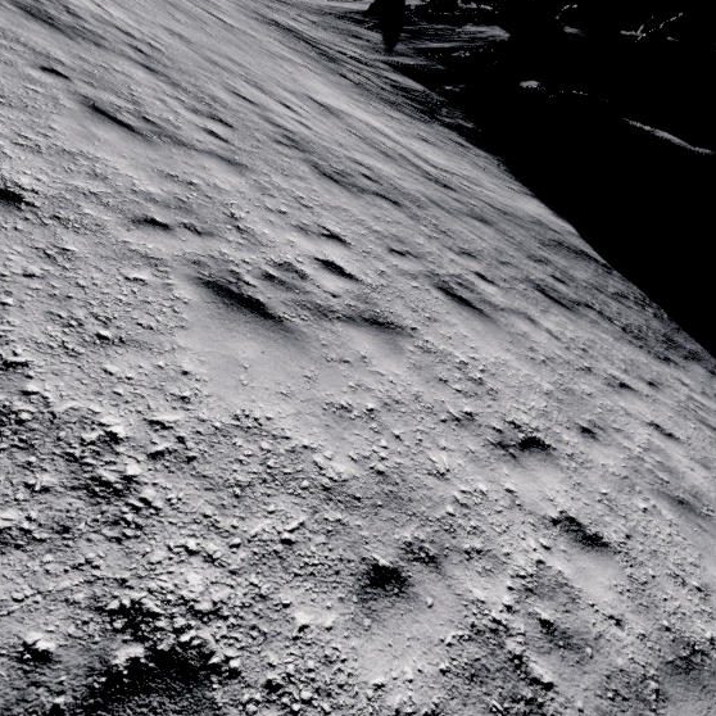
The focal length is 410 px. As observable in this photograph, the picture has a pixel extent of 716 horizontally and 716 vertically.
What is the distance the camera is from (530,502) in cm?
389

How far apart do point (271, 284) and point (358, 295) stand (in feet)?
4.16

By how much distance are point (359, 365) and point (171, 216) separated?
9.11ft

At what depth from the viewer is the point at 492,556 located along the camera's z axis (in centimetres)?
317

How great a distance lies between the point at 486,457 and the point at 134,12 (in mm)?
15482

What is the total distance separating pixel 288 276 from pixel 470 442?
278cm

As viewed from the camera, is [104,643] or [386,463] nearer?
[104,643]

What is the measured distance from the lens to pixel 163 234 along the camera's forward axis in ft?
14.2

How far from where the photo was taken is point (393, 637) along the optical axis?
7.73 feet

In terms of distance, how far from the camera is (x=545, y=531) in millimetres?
3682

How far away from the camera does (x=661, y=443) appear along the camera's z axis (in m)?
6.46

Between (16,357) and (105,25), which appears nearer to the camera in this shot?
(16,357)

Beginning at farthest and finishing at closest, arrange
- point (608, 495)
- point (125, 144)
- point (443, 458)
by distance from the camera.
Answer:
point (125, 144) → point (608, 495) → point (443, 458)

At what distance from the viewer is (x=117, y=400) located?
263cm

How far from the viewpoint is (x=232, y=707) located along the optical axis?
1.78 meters

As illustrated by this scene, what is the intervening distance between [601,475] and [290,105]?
1280cm

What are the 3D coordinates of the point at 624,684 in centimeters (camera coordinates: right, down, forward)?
(186, 229, 287)

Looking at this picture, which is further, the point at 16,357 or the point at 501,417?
the point at 501,417

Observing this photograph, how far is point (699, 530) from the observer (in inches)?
195

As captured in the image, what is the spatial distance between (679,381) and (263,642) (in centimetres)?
1090

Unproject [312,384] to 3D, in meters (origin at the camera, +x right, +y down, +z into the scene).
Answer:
(-0.41, 0.24, 3.68)

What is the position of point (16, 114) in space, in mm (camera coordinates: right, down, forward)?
(-3986, -2825, 4715)

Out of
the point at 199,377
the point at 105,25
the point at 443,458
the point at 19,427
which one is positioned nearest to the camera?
the point at 19,427
